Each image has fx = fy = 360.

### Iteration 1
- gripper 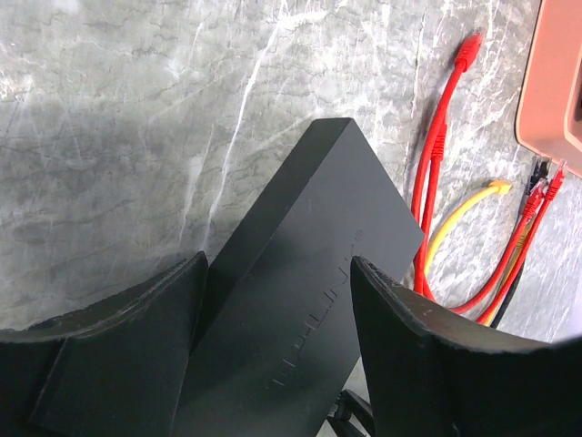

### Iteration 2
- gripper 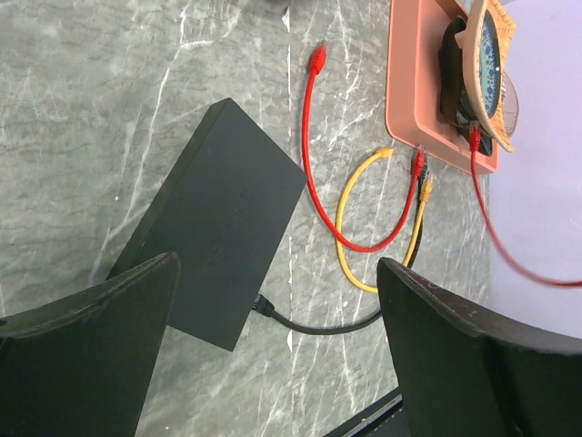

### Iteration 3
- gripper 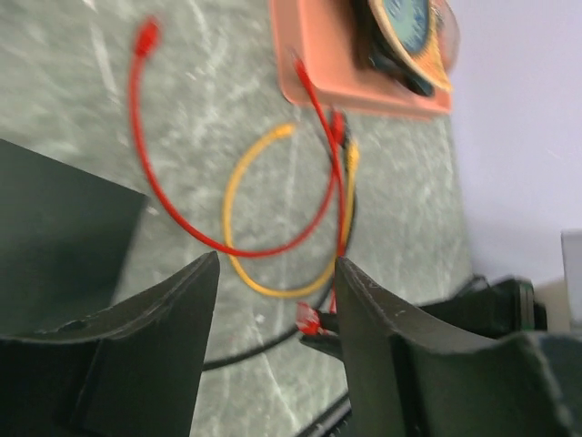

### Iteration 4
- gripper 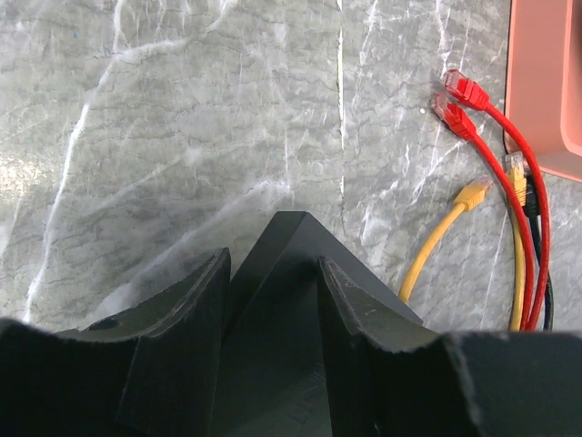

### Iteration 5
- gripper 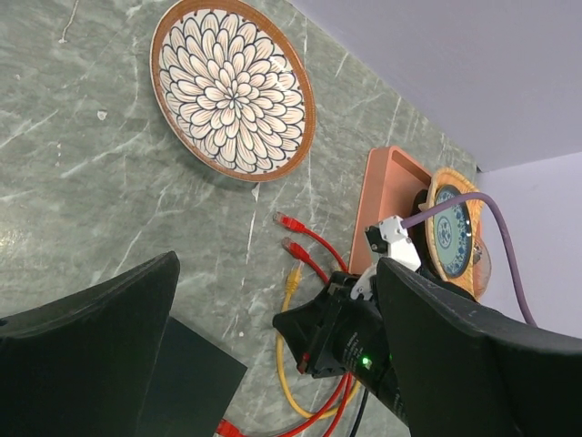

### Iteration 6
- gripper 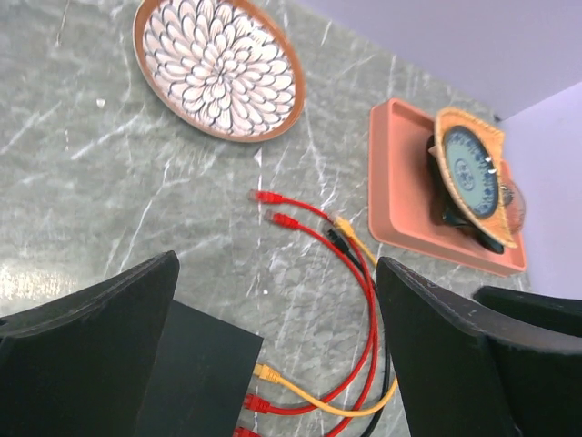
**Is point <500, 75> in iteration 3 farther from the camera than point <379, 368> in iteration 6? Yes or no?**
Yes.

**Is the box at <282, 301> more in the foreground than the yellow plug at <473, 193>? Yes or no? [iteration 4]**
Yes.

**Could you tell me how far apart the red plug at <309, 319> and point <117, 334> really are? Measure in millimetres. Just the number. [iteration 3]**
160

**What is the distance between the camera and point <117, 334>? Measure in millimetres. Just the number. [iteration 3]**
69

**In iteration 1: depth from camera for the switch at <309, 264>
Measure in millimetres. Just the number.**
158

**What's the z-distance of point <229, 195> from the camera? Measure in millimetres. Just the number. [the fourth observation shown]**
158

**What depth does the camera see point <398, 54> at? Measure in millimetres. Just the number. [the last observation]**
664

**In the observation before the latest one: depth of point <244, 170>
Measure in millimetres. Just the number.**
383

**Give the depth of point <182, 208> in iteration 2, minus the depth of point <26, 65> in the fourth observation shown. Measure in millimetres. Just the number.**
114

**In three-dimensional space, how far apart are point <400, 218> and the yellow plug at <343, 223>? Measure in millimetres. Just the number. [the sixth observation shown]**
120

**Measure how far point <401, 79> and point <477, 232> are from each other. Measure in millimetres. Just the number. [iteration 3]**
401

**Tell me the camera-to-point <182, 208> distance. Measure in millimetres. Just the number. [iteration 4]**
146

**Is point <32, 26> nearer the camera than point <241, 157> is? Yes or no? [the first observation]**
Yes.

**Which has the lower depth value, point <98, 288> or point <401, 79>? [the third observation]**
point <98, 288>

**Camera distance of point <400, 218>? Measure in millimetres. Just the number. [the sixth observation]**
520

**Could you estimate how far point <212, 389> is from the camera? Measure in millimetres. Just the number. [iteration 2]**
277

